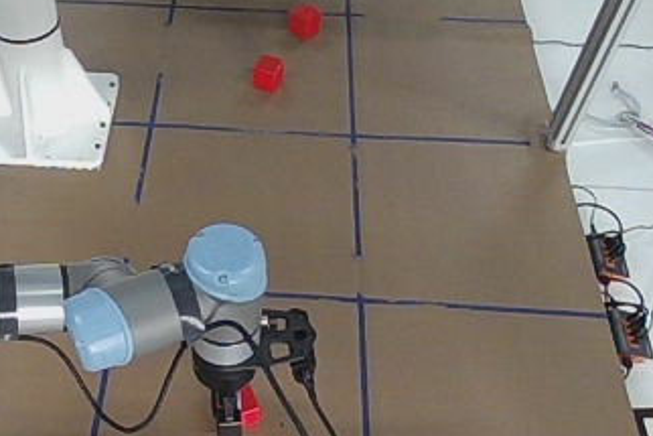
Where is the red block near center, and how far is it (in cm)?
(268, 71), 151.8 cm
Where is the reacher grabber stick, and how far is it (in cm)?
(631, 116), 164.5 cm
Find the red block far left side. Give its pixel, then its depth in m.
(305, 19), 1.620 m
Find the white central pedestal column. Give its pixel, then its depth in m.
(37, 106), 1.374 m
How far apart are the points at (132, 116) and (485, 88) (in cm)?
73.3
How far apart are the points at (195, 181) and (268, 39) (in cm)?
46.0
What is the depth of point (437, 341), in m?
1.19
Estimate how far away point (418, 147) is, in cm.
145.5
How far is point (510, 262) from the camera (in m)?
1.29
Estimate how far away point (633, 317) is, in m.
1.29
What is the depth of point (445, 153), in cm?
144.6
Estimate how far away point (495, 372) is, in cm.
116.3
